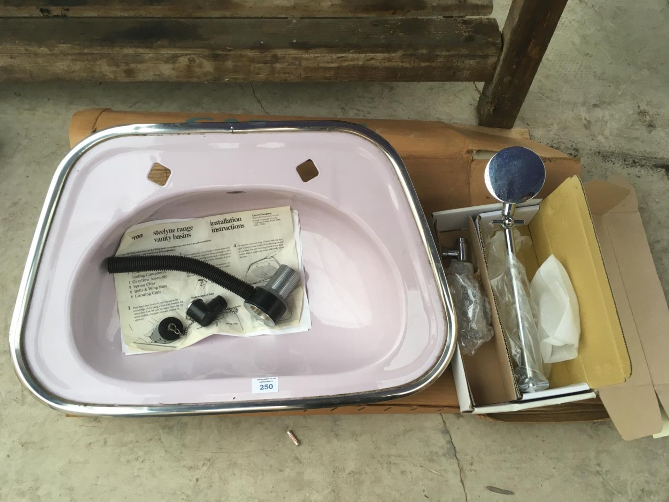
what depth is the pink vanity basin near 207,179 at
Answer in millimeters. 754 millimeters from the camera.
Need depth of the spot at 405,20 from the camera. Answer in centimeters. Approximately 89.1 centimeters.
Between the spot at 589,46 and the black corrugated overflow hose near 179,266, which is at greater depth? The spot at 589,46.
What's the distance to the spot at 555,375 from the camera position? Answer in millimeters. 823 millimeters, roughly.
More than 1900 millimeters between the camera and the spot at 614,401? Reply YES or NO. NO
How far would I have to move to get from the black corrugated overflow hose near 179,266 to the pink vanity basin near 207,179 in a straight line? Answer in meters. Roughly 0.127 meters in a straight line.
